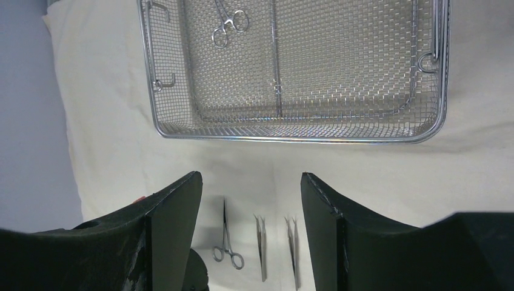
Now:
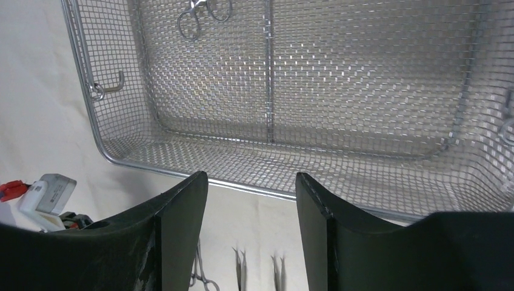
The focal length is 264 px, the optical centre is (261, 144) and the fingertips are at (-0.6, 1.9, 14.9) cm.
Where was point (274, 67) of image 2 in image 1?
[279, 59]
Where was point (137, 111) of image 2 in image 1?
[183, 105]
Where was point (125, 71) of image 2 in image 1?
[176, 75]
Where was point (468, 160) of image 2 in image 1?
[425, 107]
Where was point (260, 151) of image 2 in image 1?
[272, 124]
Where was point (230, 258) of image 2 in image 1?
[252, 228]
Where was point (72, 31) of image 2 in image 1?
[145, 47]
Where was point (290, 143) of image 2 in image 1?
[293, 115]
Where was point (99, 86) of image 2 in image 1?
[159, 82]
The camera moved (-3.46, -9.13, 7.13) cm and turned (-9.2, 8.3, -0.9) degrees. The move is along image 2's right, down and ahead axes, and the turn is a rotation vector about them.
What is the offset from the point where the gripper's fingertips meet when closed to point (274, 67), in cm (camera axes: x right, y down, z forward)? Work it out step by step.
Same point in image 1: (279, 59)
Lens distortion: small
Without the rotation = (279, 59) rotated by (9.2, -8.3, 0.9) degrees = (242, 9)
Disparity in y = 9 - 67 = -58 px
Pixels from centre = 9 - 144 = -135 px
Depth = (focal length * move down - pixels from centre * move ahead) / disparity = (264 * (-9.13) - (-135) * 7.13) / (-58) = (-2410.32 - (-962.55)) / (-58) = -1447.77 / (-58) = 25.0 cm
Right of the camera = (x - centre x) * depth / focal length = (274 - 261) * 25.0 / 264 = 1.2 cm
Down from the camera = (y - centre y) * depth / focal length = (67 - 144) * 25.0 / 264 = -7.3 cm
Offset = (right, down, depth) - fingertips = (1.2, -7.3, 25.0) - (-0.6, 1.9, 14.9) = (1.8, -9.2, 10.1) cm
Would the fingertips close on that exact spot? no
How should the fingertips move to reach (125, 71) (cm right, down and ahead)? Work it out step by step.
Same point in image 1: (176, 75)
Lens distortion: small
Without the rotation = (176, 75) rotated by (9.2, -8.3, 0.9) degrees = (126, 19)
Disparity in y = 19 - 71 = -52 px
Pixels from centre = 19 - 144 = -125 px
Depth = (focal length * move down - pixels from centre * move ahead) / disparity = (264 * (-9.13) - (-125) * 7.13) / (-52) = (-2410.32 - (-891.25)) / (-52) = -1519.07 / (-52) = 29.2 cm
Right of the camera: about -15.2 cm
Down from the camera: about -8.1 cm
Offset = (right, down, depth) - fingertips = (-15.2, -8.1, 29.2) - (-0.6, 1.9, 14.9) = (-14.6, -10.0, 14.3) cm
Would the fingertips close on that exact spot? no
